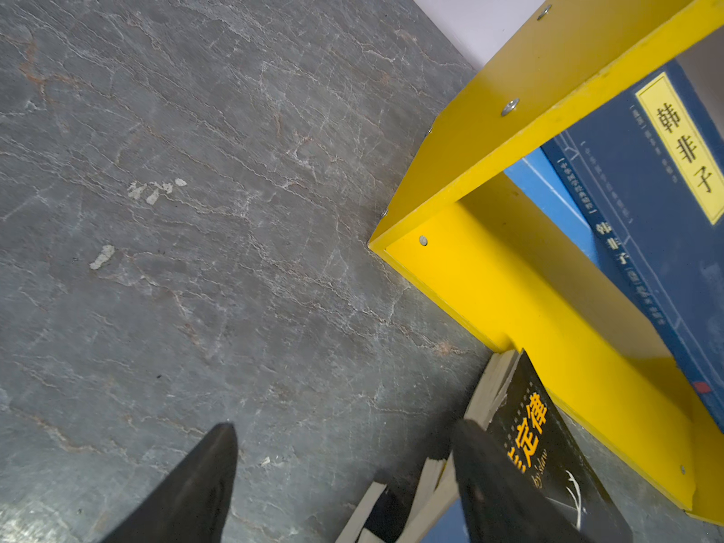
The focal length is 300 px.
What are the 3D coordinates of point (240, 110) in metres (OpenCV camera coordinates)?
(-0.104, -0.129, 0.253)

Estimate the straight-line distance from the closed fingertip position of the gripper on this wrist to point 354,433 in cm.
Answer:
15.1

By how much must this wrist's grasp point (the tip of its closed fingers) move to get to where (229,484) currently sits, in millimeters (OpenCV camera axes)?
(-32, 9, -6)

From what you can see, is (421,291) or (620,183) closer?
(620,183)

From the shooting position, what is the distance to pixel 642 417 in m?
0.394

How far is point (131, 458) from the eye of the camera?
0.544 ft

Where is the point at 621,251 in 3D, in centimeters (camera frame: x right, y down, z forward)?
(14.0, -1.0, 17.7)

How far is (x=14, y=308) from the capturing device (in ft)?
0.513

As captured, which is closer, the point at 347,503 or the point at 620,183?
the point at 620,183

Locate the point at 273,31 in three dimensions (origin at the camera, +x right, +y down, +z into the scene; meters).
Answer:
(-0.088, -0.220, 0.291)

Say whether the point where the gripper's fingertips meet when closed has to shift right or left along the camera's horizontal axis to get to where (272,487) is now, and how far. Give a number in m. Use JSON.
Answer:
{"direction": "left", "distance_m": 0.051}

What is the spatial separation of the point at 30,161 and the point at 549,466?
441mm

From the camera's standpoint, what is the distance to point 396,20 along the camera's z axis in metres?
0.388

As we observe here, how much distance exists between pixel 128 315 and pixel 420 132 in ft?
1.065

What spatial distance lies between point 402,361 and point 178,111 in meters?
0.262

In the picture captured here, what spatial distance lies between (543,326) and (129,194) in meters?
0.399

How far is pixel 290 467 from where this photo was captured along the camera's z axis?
0.205 metres

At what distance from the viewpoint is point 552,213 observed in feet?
0.587

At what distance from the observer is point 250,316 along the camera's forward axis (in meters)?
0.216

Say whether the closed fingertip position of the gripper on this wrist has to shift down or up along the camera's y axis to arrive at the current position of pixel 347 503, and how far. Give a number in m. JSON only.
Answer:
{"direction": "down", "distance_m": 0.103}

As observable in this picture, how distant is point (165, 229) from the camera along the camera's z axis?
0.666ft

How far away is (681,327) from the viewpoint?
19.7cm

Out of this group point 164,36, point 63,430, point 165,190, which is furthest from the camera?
point 164,36

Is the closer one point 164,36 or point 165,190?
point 165,190

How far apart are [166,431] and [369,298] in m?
0.168

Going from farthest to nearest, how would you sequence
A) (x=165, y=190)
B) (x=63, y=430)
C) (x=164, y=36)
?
(x=164, y=36) > (x=165, y=190) > (x=63, y=430)

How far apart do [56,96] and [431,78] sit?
0.374 meters
